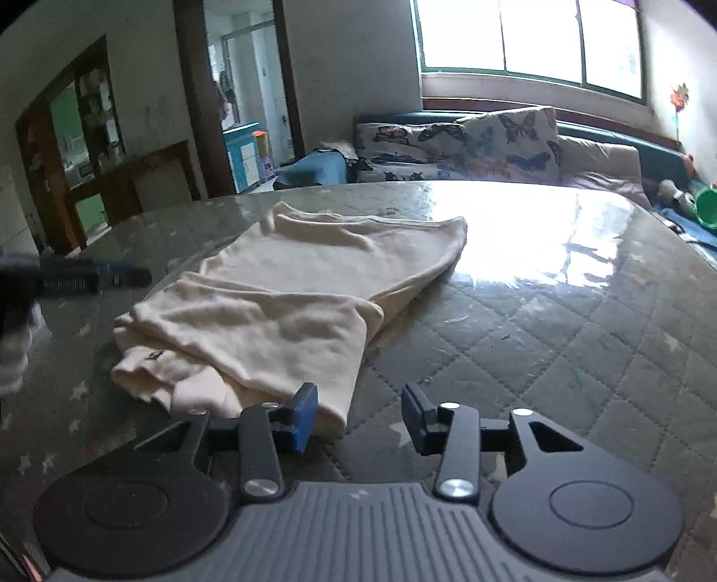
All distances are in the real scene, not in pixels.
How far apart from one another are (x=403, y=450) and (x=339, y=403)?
45mm

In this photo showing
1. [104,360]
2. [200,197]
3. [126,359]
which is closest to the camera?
[126,359]

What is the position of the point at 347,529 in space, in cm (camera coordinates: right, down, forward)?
(-0.2, 3.8, 4.9)

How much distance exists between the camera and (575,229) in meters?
0.372

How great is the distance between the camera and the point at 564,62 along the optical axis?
169.4 cm

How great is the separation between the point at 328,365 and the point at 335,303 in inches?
2.38

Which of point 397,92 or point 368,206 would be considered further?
point 397,92

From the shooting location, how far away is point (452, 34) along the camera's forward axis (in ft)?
5.985

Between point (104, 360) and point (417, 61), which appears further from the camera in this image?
point (417, 61)

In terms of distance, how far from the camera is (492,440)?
0.284 ft

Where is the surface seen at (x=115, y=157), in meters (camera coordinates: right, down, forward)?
(-1.821, -1.158, 1.800)

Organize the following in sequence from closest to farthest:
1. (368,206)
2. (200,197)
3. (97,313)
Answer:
(97,313) → (368,206) → (200,197)

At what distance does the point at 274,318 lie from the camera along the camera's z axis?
0.266m

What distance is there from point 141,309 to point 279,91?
443.6 cm

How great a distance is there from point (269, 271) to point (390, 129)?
1.619 metres

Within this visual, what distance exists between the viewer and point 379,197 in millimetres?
519

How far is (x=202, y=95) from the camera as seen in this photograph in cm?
187.3

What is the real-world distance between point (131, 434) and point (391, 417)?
188 mm

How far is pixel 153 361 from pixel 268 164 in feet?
12.614

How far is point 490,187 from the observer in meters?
0.521

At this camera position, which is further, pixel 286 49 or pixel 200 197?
pixel 200 197

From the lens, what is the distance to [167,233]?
21.17 inches

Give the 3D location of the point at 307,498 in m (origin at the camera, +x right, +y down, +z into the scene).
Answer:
(-0.010, 0.036, 0.057)
